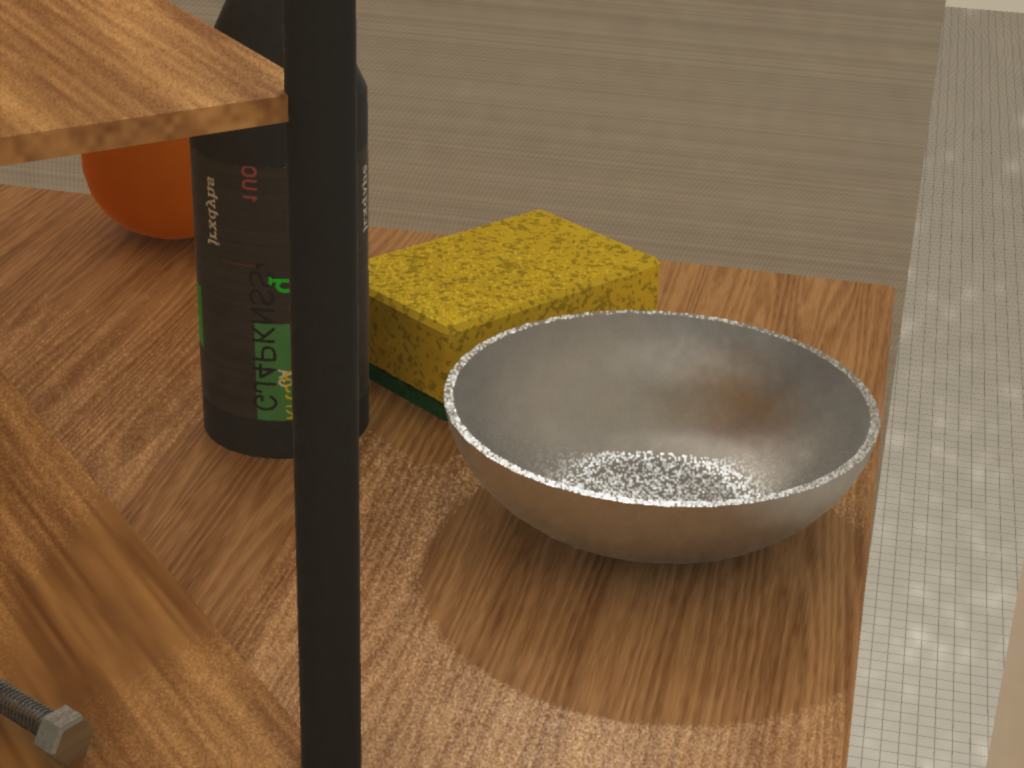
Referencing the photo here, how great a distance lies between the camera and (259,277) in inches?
23.61

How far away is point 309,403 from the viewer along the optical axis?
0.416m

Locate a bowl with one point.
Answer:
(660,432)

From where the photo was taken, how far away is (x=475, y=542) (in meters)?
0.584

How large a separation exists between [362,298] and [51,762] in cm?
21.3

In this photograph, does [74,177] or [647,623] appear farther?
[74,177]

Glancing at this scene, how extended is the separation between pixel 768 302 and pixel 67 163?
2.025 ft

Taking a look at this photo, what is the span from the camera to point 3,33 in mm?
423

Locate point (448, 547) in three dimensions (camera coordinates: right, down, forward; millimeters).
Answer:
(-20, 52, 581)

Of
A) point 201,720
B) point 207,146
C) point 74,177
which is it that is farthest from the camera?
point 74,177

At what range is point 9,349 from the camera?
702 mm

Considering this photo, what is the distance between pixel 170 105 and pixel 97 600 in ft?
0.676

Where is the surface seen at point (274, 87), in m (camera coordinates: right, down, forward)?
(-0.051, -0.064, 0.392)

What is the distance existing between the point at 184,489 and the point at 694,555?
0.177 m

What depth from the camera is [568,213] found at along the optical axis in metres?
1.150

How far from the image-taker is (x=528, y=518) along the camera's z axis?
55.5cm

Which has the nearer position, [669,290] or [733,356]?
[733,356]

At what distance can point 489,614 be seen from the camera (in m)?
0.547
